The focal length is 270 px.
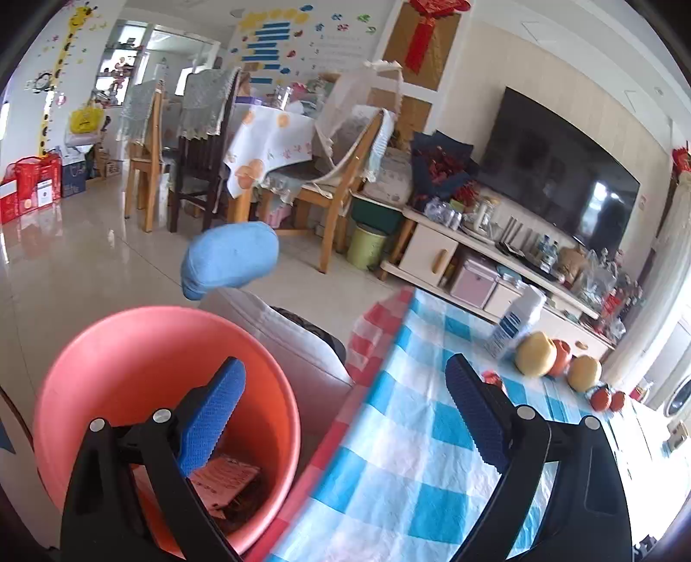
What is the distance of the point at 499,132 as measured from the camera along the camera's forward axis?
121.5 cm

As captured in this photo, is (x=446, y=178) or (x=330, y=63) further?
(x=330, y=63)

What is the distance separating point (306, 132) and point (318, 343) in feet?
3.80

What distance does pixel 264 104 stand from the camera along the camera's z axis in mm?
980

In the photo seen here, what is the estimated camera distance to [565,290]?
4.092 feet

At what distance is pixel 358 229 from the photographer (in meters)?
1.55

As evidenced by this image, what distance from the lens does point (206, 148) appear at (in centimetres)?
103.4

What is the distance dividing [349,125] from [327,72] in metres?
0.71

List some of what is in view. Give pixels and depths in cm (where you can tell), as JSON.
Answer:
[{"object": "pink bucket", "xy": [164, 359], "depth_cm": 20.7}, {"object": "pinkish wrapper", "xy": [227, 478]}]

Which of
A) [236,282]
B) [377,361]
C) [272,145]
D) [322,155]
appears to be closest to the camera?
[377,361]

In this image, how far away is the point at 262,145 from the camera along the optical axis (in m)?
1.01

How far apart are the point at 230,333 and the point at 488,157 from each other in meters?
1.67

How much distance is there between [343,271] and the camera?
1.55 m

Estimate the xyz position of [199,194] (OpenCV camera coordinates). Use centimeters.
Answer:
(-85.6, -53.0, 130.3)

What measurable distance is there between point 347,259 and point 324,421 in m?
1.46

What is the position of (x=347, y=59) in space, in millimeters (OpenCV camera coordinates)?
(3, -1592, 1372)

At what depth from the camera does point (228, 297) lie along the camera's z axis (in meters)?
0.32

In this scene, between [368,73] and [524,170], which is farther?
[524,170]
